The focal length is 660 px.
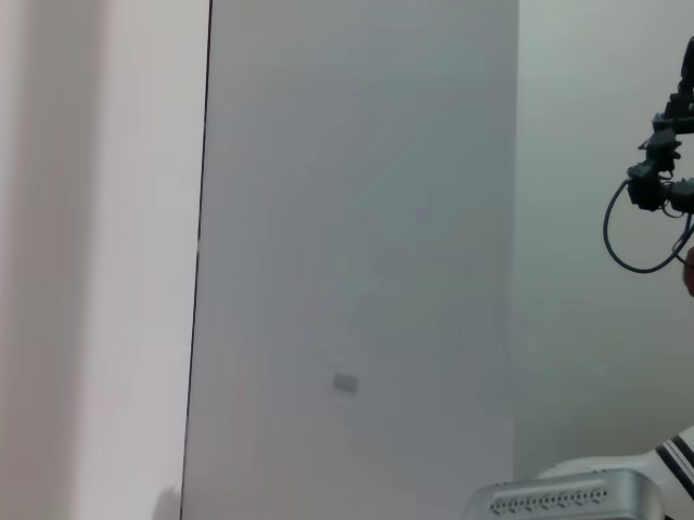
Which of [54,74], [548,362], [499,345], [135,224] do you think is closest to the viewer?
[54,74]

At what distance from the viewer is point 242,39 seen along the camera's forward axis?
0.86 metres

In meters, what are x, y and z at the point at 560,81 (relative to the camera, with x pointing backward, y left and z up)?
(-2.472, -0.818, 0.675)

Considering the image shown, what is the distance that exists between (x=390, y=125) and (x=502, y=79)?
0.14 metres

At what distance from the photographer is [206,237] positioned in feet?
2.78

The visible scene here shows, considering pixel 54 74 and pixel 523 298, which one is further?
pixel 523 298

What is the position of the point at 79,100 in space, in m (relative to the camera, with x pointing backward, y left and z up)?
(-0.571, 0.222, 0.140)

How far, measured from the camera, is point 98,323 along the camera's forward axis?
61.6cm

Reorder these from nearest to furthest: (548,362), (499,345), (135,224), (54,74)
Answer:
(54,74) → (135,224) → (499,345) → (548,362)

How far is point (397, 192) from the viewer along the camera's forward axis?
0.81m

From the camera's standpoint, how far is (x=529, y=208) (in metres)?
2.52

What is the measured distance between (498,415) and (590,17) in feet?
6.95

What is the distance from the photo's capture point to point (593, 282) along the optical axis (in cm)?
261.2

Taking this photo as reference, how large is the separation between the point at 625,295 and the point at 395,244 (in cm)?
207.3

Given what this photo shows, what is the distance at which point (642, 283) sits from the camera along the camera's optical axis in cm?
257.8

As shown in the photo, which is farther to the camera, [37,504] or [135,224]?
[135,224]

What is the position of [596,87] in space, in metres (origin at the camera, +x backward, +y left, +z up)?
(-2.450, -0.945, 0.648)

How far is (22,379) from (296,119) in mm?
467

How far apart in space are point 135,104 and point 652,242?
2.20 meters

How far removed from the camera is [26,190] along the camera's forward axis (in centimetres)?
50.8

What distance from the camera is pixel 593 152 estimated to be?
2447 millimetres

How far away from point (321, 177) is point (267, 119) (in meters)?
0.10

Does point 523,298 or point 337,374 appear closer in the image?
point 337,374
